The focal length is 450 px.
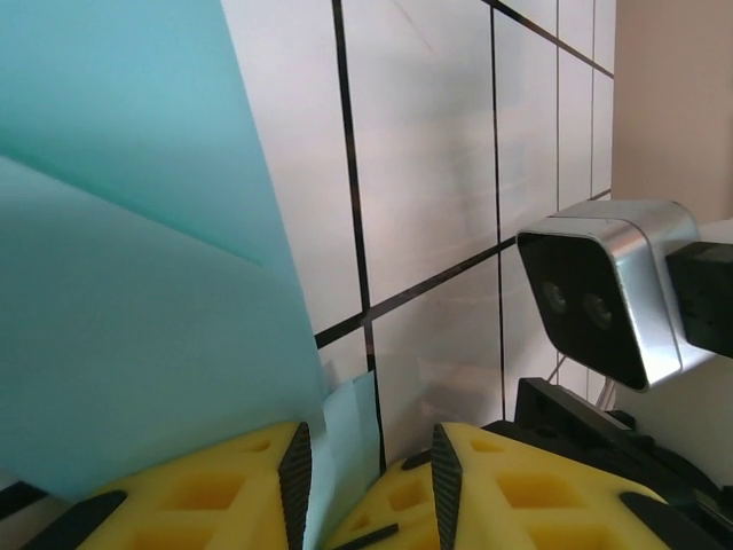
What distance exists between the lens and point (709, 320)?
0.10 metres

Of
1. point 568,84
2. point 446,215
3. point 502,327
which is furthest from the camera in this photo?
point 568,84

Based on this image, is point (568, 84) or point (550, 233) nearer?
point (550, 233)

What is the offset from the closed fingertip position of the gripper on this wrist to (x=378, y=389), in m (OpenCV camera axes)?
(0.003, -0.002, 0.040)

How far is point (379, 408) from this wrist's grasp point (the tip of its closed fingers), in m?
0.04

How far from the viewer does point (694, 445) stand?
0.12 meters

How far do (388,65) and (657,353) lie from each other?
0.10 metres

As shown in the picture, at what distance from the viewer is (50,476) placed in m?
0.06

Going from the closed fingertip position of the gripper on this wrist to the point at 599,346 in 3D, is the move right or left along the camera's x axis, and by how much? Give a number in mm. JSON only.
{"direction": "right", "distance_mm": 61}

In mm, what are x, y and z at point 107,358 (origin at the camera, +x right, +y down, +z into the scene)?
(-40, 13, 70)

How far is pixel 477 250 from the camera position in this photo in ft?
0.60

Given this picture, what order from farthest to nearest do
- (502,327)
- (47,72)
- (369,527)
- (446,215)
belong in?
(502,327)
(446,215)
(369,527)
(47,72)

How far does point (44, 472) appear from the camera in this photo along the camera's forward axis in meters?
0.06

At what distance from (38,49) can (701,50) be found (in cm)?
51.9

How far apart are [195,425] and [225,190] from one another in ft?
0.14

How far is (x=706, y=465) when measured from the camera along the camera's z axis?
0.12 m

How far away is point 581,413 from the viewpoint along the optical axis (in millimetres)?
142

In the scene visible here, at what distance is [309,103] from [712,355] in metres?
0.11

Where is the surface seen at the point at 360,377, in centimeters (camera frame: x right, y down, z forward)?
(-0.1, 2.8, 12.5)

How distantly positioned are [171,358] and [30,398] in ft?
0.07

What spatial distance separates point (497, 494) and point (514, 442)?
0.058ft

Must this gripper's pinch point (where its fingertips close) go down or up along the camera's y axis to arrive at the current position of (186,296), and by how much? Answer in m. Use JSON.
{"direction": "up", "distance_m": 0.031}

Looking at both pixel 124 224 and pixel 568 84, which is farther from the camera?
pixel 568 84

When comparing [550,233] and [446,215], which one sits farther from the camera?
[446,215]

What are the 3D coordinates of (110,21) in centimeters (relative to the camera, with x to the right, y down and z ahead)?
(-3.9, -3.9, 6.8)

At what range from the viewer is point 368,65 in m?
0.12

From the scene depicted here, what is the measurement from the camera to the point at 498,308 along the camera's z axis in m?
0.21
